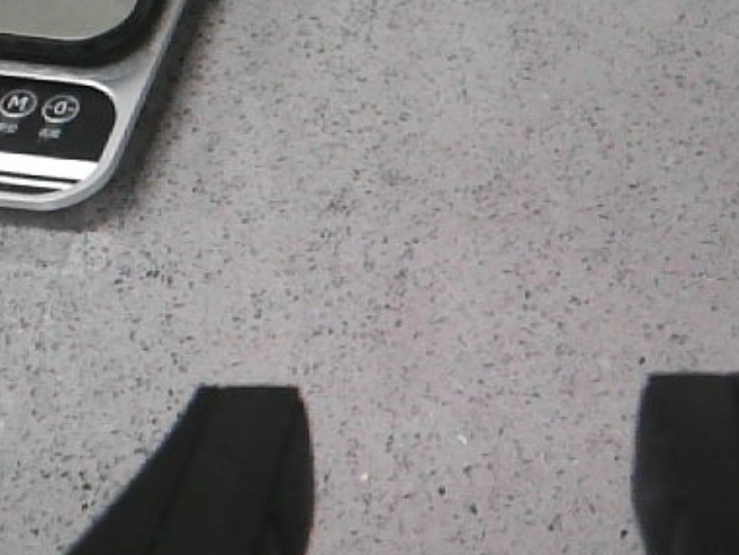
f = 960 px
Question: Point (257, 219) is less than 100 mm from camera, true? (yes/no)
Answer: no

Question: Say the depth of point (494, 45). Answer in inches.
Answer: 14.7 in

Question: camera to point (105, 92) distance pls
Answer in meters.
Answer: 0.334 m

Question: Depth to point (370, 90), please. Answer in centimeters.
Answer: 36.1 cm

